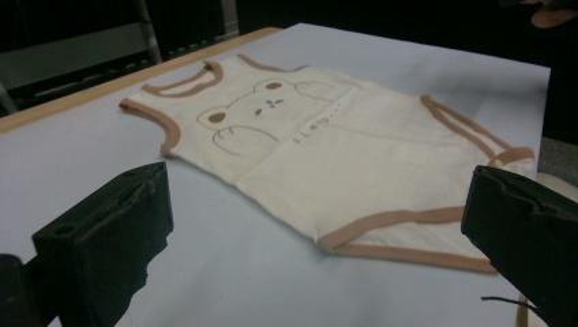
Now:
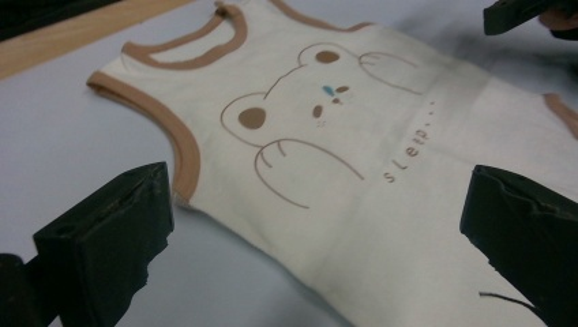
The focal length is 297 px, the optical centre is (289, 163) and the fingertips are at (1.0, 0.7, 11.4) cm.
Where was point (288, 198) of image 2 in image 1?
[229, 151]
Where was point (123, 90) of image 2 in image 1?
[139, 108]
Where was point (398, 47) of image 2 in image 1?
[324, 77]
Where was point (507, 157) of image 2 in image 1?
[382, 128]
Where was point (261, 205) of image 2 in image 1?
[212, 154]
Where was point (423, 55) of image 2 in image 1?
[340, 80]
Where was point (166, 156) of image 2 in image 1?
[161, 137]
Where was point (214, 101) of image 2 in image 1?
[195, 111]
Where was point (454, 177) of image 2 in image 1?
[339, 138]
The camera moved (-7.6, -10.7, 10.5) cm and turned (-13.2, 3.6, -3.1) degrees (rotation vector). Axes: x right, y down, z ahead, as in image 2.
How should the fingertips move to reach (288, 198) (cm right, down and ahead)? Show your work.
Same point in image 1: (229, 151)
Lens distortion: small
With the camera's turn undone = (229, 151) rotated by (13.2, -3.6, 3.1) degrees = (209, 76)
Parallax in y = 76 - 198 = -122 px
Pixels from centre = 76 - 163 = -87 px
Depth = (focal length × move down - pixels from centre × move ahead) / parallax = (297 × (-10.7) - (-87) × 10.5) / (-122) = (-3177.9 - (-913.5)) / (-122) = -2264.4 / (-122) = 18.6 cm
Right of the camera = (x - centre x) × depth / focal length = (288 - 289) × 18.6 / 297 = -0.1 cm
Down from the camera = (y - centre y) × depth / focal length = (198 - 163) × 18.6 / 297 = 2.2 cm
From the fingertips = (right, down, depth) - fingertips = (-0.1, 2.2, 18.6) - (1.0, 0.7, 11.4) = (-1.1, 1.5, 7.2) cm
Between the fingers? no
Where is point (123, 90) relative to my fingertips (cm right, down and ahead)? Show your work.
Same point in image 1: (139, 108)
Lens distortion: small
With the camera's turn undone = (139, 108) rotated by (13.2, -3.6, 3.1) degrees = (107, 19)
Parallax in y = 19 - 90 = -71 px
Pixels from centre = 19 - 163 = -144 px
Depth = (focal length × move down - pixels from centre × move ahead) / parallax = (297 × (-10.7) - (-144) × 10.5) / (-71) = (-3177.9 - (-1512)) / (-71) = -1665.9 / (-71) = 23.5 cm
Right of the camera = (x - centre x) × depth / focal length = (123 - 289) × 23.5 / 297 = -13.1 cm
Down from the camera = (y - centre y) × depth / focal length = (90 - 163) × 23.5 / 297 = -5.8 cm
From the fingertips = (right, down, depth) - fingertips = (-13.1, -5.8, 23.5) - (1.0, 0.7, 11.4) = (-14.1, -6.5, 12.1) cm
Between the fingers? no
